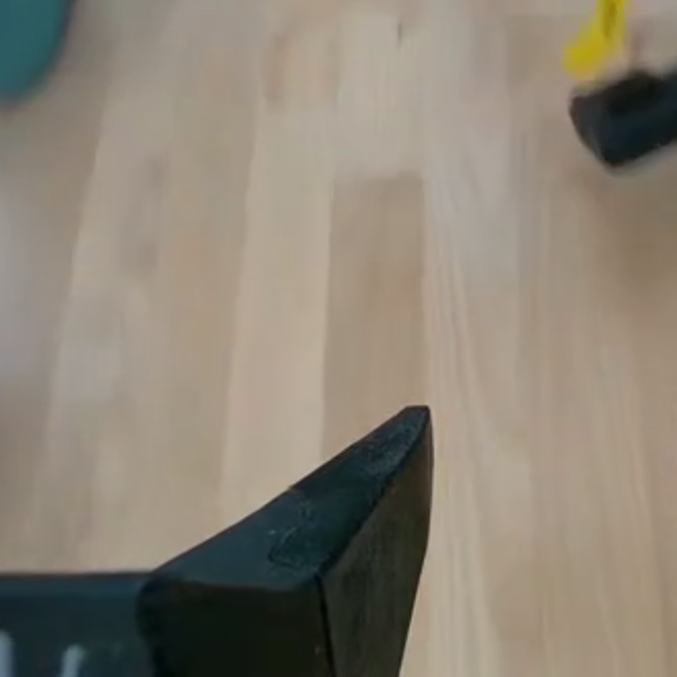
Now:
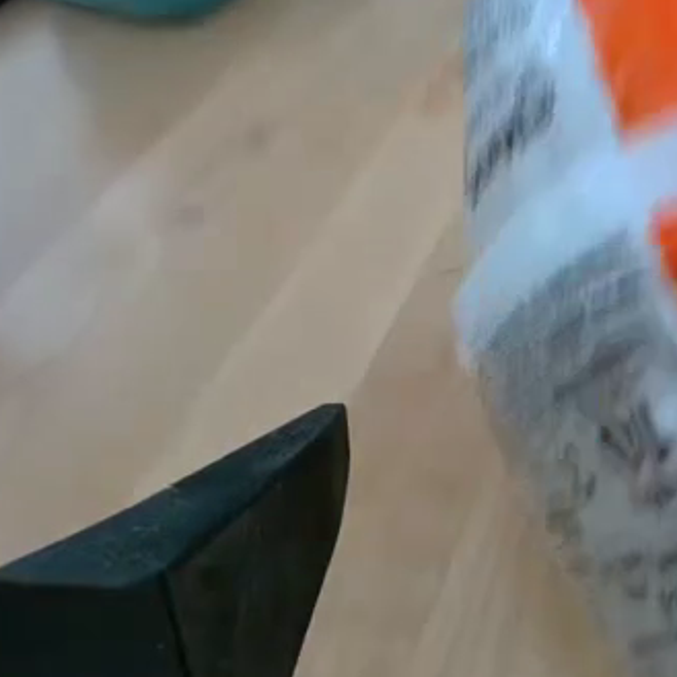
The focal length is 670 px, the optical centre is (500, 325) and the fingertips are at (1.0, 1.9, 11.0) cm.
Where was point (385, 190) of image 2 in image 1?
[276, 177]
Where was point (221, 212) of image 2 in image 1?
[167, 244]
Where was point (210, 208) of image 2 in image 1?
[158, 245]
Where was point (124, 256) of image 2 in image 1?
[117, 306]
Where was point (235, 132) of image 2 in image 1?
[139, 167]
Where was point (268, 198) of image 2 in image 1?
[195, 218]
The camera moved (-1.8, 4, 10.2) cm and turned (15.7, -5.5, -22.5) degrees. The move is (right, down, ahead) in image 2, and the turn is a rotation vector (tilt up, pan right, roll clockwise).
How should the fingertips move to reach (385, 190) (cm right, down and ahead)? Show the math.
Match in image 1: (276, 177)
Lens distortion: small
Without the rotation = (276, 177) rotated by (-15.7, 5.5, 22.5) degrees = (385, 302)
Shift in y = 302 - 190 = 112 px
Pixels from centre = 302 - 325 = -23 px
Depth = (focal length * move down - pixels from centre * move ahead) / shift = (670 * 4 - (-23) * 10.2) / 112 = (2680 - (-234.6)) / 112 = 2914.6 / 112 = 26.0 cm
Right of the camera = (x - centre x) * depth / focal length = (385 - 500) * 26.0 / 670 = -4.5 cm
Down from the camera = (y - centre y) * depth / focal length = (190 - 325) * 26.0 / 670 = -5.2 cm
Offset = (right, down, depth) - fingertips = (-4.5, -5.2, 26.0) - (1.0, 1.9, 11.0) = (-5.5, -7.1, 15.0) cm
Between the fingers? no
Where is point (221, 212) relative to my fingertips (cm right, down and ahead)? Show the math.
Match in image 1: (167, 244)
Lens distortion: small
Without the rotation = (167, 244) rotated by (-15.7, 5.5, 22.5) degrees = (266, 321)
Shift in y = 321 - 212 = 109 px
Pixels from centre = 321 - 325 = -4 px
Depth = (focal length * move down - pixels from centre * move ahead) / shift = (670 * 4 - (-4) * 10.2) / 109 = (2680 - (-40.8)) / 109 = 2720.8 / 109 = 25.0 cm
Right of the camera = (x - centre x) * depth / focal length = (221 - 500) * 25.0 / 670 = -10.4 cm
Down from the camera = (y - centre y) * depth / focal length = (212 - 325) * 25.0 / 670 = -4.2 cm
Offset = (right, down, depth) - fingertips = (-10.4, -4.2, 25.0) - (1.0, 1.9, 11.0) = (-11.4, -6.1, 14.0) cm
Between the fingers? no
